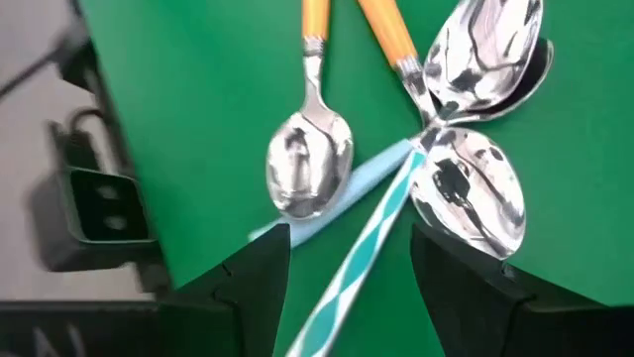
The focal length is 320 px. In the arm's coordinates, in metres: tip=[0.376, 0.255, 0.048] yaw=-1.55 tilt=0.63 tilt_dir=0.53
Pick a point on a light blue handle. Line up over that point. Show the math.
Light blue handle: pixel (377, 168)
Going straight down, the gripper lands at: (367, 235)
Gap right in the image ≈ 0.006 m
Gap up in the image ≈ 0.030 m
Image right, in the arm's axes = (cos(yaw), sin(yaw)) = (cos(-1.55), sin(-1.55)) = (0.021, -1.000)
Image up, in the arm's axes = (-sin(yaw), cos(yaw)) = (1.000, 0.021)
Move = gap right * image right + gap up * image up = 0.006 * (0.021, -1.000) + 0.030 * (1.000, 0.021) = (0.030, -0.005) m
New position = tip + move = (0.376, 0.255) + (0.030, -0.005) = (0.406, 0.250) m
Distance to move = sqrt(0.030^2 + (-0.005)^2) = 0.030 m
Lined up before the move (within 0.02 m)? 0.030 >= 0.02, so no
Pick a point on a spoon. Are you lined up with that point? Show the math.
Spoon: pixel (309, 157)
Going straight down, the gripper lands at: (367, 235)
Gap right in the image ≈ -0.022 m
Gap up in the image ≈ 0.033 m
Image right, in the arm's axes = (cos(yaw), sin(yaw)) = (cos(-1.55), sin(-1.55)) = (0.021, -1.000)
Image up, in the arm's axes = (-sin(yaw), cos(yaw)) = (1.000, 0.021)
Move = gap right * image right + gap up * image up = -0.022 * (0.021, -1.000) + 0.033 * (1.000, 0.021) = (0.033, 0.023) m
New position = tip + move = (0.376, 0.255) + (0.033, 0.023) = (0.409, 0.278) m
Distance to move = sqrt(0.033^2 + 0.023^2) = 0.040 m
Lined up (within 0.02 m)? 0.040 >= 0.02, so no
